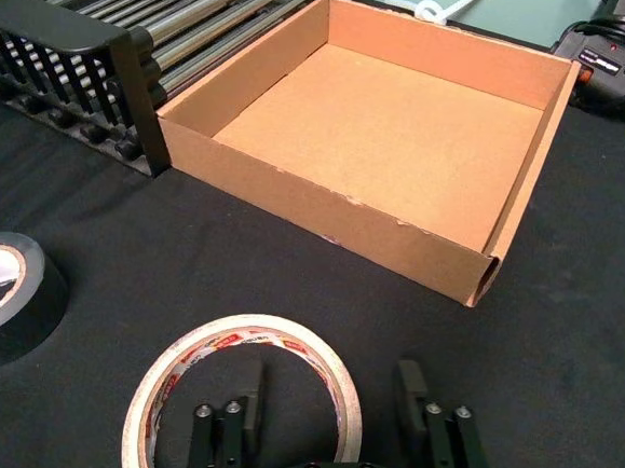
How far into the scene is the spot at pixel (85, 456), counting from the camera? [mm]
around 162 mm
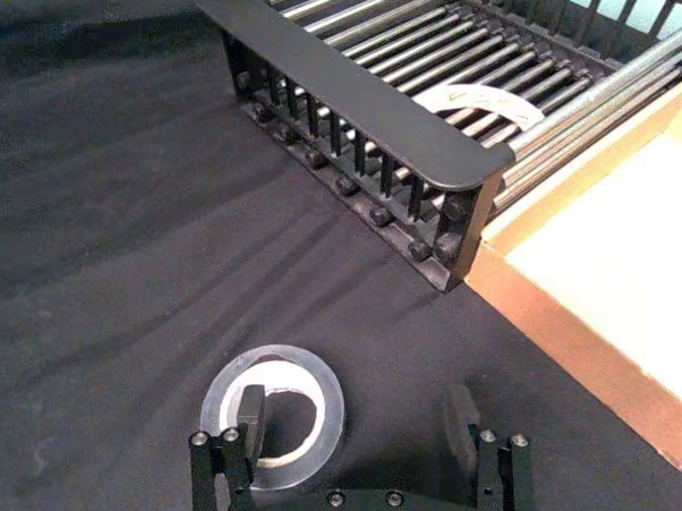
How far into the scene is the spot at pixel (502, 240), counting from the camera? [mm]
around 226 mm
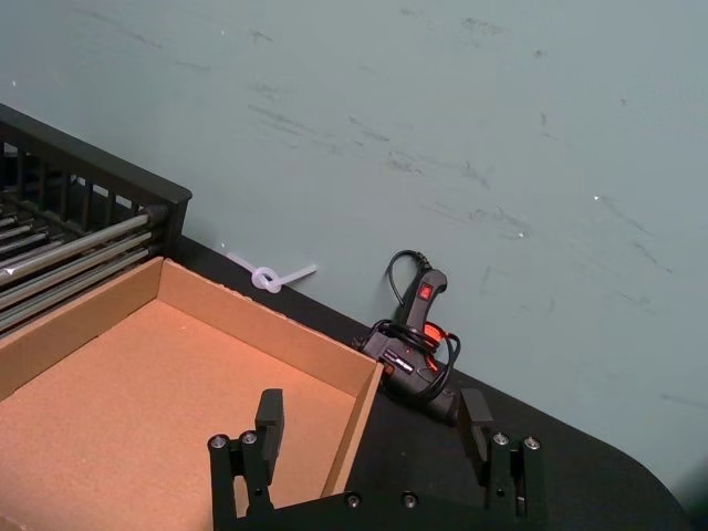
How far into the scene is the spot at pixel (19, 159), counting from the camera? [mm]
around 369 mm
